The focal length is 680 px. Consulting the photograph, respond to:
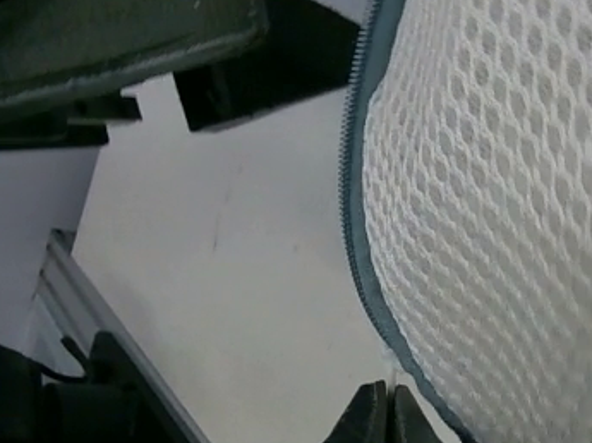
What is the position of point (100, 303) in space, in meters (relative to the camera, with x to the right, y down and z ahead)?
(-0.175, 0.075, 0.636)

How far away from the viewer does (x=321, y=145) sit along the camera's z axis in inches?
16.03

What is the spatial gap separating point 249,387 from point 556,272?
0.339 metres

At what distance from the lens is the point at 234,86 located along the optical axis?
24.1 cm

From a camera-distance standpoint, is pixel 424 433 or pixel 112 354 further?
pixel 112 354

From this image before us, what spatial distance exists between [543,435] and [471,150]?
0.172 ft

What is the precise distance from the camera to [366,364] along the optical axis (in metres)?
0.341

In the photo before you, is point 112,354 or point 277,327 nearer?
point 277,327

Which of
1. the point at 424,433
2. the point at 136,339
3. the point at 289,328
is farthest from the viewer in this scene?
the point at 136,339

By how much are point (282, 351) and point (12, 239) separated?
0.443 metres

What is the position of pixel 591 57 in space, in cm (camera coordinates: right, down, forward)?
(4.4, -2.5, 9.9)

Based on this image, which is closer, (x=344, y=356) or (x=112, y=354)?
(x=344, y=356)

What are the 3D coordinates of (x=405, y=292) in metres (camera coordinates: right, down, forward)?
(0.022, 0.014, 0.132)

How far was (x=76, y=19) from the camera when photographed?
14.5cm

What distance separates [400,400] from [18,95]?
0.097 m

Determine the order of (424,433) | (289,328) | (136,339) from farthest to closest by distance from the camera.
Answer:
(136,339)
(289,328)
(424,433)

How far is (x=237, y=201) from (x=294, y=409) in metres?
0.155

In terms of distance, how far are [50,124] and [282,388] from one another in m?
0.242

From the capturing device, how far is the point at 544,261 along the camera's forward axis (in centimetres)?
10.7

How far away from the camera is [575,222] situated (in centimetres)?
10.3

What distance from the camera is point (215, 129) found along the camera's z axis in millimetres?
254

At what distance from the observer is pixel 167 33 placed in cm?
13.9

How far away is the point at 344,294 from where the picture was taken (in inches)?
14.40
